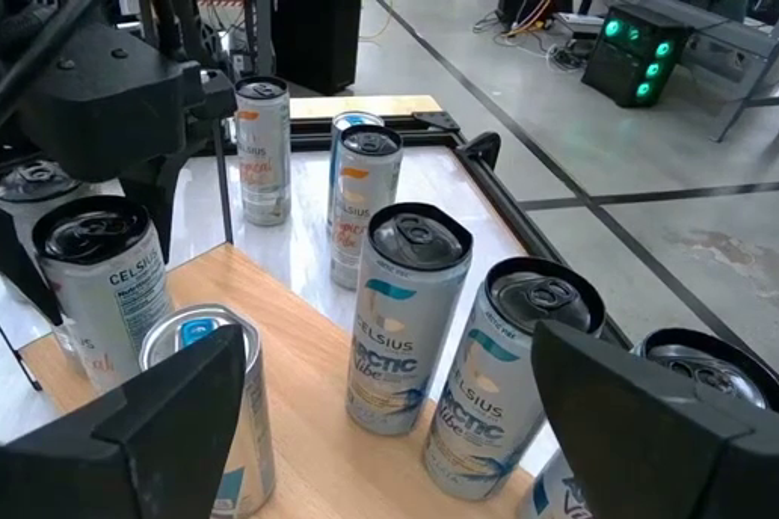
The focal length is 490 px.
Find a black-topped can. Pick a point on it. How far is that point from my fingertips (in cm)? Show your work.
Where the fingertips would meet: at (390, 351), depth ≈ 10.9 cm
Black-topped can: at (94, 236), depth ≈ 23.3 cm
Forward = object depth - fingertip depth = 23.3 - 10.9 = 12.4 cm
Right of the fingertips ≈ -12.9 cm
Down from the fingertips ≈ -3.4 cm
Straight-line distance = √(forward² + right² + down²) = √(12.4² + (-12.9)² + (-3.4)²) = 18.2 cm
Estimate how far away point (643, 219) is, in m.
2.183
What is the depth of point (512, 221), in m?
0.602
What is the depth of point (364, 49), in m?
3.614
